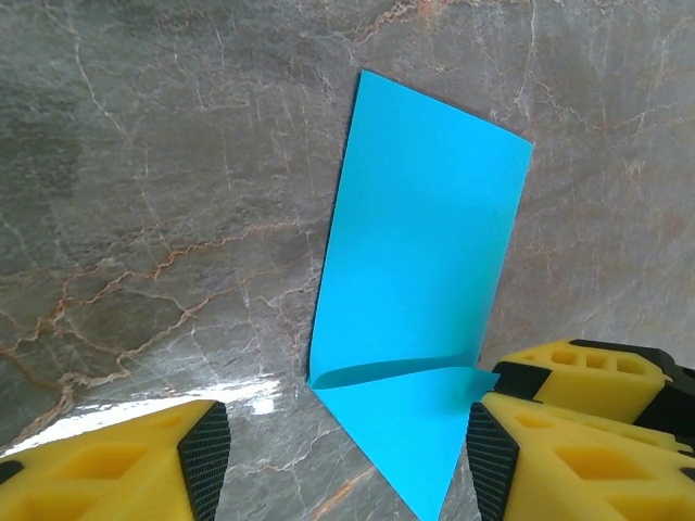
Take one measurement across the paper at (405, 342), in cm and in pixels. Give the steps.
True size ≈ 14.8 cm
Edges: (384, 476), (444, 105)
Size in the image = √((444 - 384)² + (476 - 105)²) = 376 px
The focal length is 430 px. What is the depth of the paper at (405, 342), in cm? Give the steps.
Depth = focal length × true size / size in the image = 430 × 14.8 / 376 = 16.9 cm
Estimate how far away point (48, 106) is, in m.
0.084
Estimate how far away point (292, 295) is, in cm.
13.0
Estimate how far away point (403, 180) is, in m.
0.147
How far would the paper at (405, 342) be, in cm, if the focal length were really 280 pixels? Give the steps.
Depth = focal length × true size / size in the image = 280 × 14.8 / 376 = 11.0 cm
